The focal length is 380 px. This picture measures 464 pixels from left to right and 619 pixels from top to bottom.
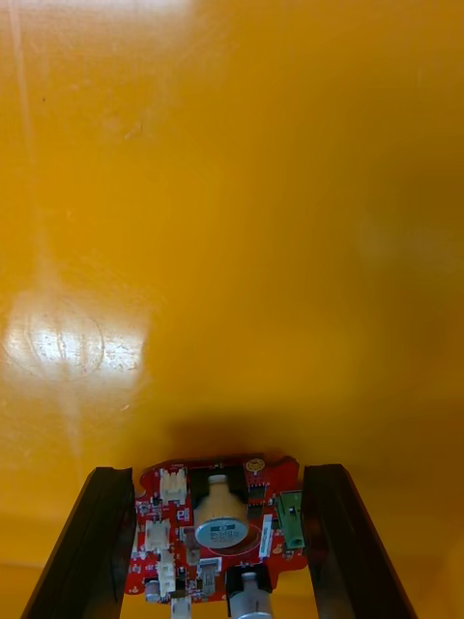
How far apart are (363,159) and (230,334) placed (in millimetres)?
56

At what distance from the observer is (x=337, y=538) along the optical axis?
0.080m

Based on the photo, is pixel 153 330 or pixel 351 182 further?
pixel 153 330

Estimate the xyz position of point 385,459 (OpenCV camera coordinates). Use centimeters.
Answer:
(5.5, 5.4, 12.8)

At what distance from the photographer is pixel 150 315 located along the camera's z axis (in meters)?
0.106

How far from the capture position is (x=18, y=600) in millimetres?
169

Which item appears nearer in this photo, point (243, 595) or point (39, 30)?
point (39, 30)

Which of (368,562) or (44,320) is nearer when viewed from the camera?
(368,562)

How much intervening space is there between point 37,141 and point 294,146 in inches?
2.30

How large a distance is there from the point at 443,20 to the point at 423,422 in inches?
4.15

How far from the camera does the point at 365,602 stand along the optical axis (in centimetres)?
6.7

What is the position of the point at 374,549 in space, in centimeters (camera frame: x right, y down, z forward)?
(3.1, 5.1, 7.7)

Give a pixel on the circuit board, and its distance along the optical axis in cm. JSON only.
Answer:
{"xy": [214, 531], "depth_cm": 10.9}

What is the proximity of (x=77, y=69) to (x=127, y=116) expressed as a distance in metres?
0.013

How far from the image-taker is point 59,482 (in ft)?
0.470

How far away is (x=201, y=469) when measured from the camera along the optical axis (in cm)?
11.9

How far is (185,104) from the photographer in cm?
8.1

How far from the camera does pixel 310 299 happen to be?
0.101 metres
